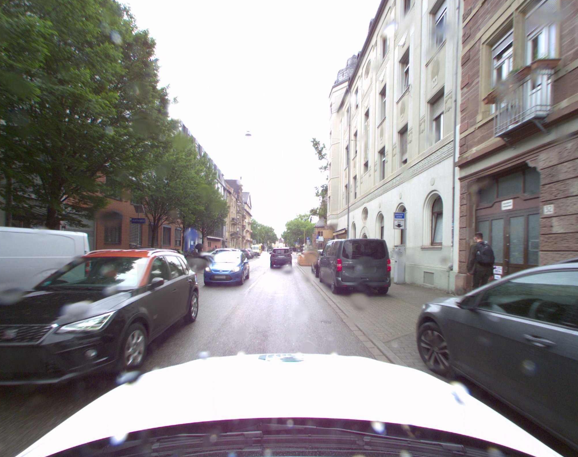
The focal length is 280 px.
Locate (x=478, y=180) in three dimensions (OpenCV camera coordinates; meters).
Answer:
(5.49, -1.33, 8.54)

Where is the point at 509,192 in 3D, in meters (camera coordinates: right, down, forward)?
(6.70, -1.04, 8.94)

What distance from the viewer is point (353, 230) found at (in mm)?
23693

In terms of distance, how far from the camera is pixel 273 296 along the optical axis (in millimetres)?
8855

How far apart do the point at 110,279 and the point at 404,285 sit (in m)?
10.7

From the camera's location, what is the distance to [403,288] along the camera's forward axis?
10975 millimetres

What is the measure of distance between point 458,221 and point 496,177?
66.5 inches

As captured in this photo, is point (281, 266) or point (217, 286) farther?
point (281, 266)

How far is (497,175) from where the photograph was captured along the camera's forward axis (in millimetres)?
8017

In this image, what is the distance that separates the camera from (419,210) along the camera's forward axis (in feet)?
39.7

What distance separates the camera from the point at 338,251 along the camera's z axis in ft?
30.3

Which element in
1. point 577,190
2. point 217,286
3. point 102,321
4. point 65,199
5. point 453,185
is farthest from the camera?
point 65,199

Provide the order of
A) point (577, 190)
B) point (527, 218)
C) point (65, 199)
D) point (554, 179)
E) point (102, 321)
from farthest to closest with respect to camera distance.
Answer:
point (65, 199)
point (527, 218)
point (554, 179)
point (577, 190)
point (102, 321)

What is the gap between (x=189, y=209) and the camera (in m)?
23.8

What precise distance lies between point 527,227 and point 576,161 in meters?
1.79

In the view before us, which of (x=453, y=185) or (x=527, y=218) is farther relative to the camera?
(x=453, y=185)

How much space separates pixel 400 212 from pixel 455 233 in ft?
17.3

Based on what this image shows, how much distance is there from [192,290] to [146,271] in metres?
1.27

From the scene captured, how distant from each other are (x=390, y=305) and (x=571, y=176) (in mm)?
4896

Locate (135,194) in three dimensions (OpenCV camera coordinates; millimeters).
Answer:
(-12906, -2742, 22829)

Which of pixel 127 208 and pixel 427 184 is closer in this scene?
pixel 427 184

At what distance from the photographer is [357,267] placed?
29.8ft

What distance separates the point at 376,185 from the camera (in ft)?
57.8
